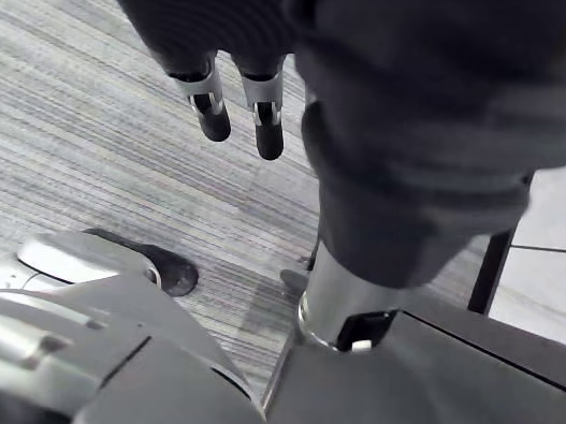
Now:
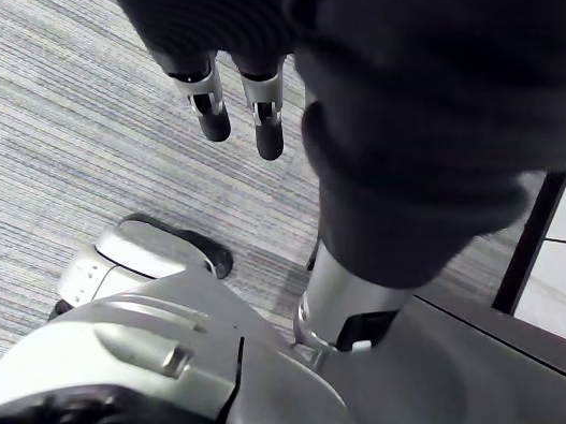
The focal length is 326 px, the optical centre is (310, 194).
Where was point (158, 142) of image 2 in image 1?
[117, 154]
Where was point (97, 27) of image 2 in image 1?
[53, 39]
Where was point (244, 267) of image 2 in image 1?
[210, 282]
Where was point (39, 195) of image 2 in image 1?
out of view
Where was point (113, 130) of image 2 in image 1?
[69, 142]
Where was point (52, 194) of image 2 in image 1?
[2, 209]
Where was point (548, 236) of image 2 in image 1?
[514, 243]
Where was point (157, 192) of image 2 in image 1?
[116, 205]
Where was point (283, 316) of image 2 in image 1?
[251, 332]
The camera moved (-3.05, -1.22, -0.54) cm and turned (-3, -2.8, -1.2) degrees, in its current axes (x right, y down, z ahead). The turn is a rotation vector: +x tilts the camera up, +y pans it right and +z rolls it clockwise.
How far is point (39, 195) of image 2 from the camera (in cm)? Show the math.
Same point in image 1: out of view, so can't triangulate
Depth ~ 52.6 cm
